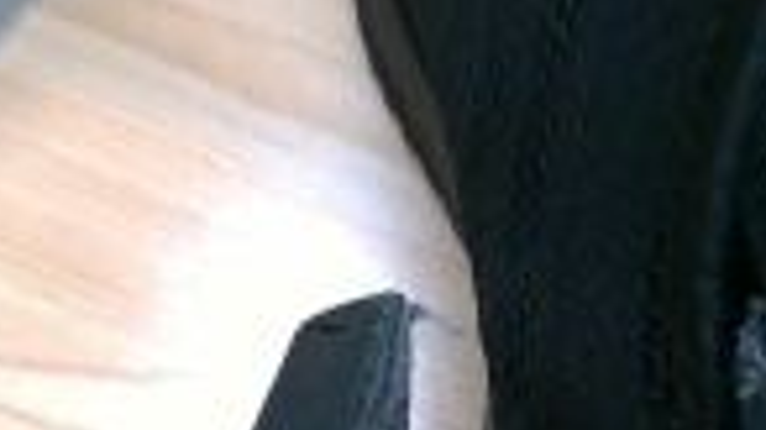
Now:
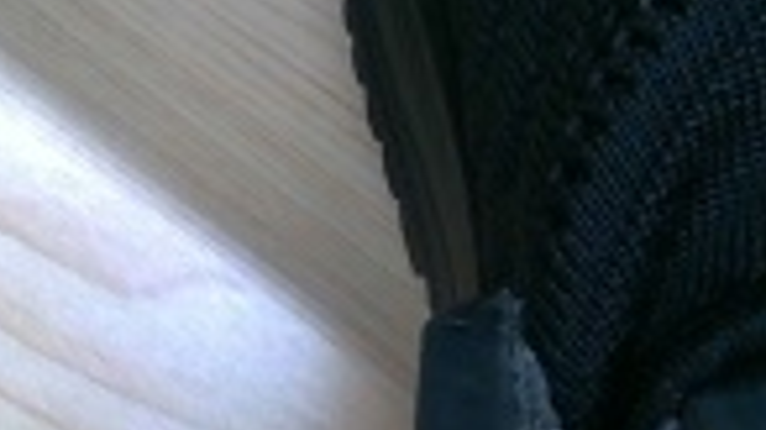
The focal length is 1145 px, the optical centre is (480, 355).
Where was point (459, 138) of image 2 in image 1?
moved
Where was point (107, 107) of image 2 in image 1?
out of view
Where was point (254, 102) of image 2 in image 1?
out of view
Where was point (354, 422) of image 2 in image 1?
out of view
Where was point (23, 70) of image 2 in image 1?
out of view
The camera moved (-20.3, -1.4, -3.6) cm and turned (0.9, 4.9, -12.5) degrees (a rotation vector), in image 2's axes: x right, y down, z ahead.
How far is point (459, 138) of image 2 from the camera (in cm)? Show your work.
Same point in image 1: it moved, so can't triangulate
Depth ≈ 13.2 cm
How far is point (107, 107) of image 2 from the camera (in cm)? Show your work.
Same point in image 1: out of view, so can't triangulate
Depth ≈ 19.3 cm
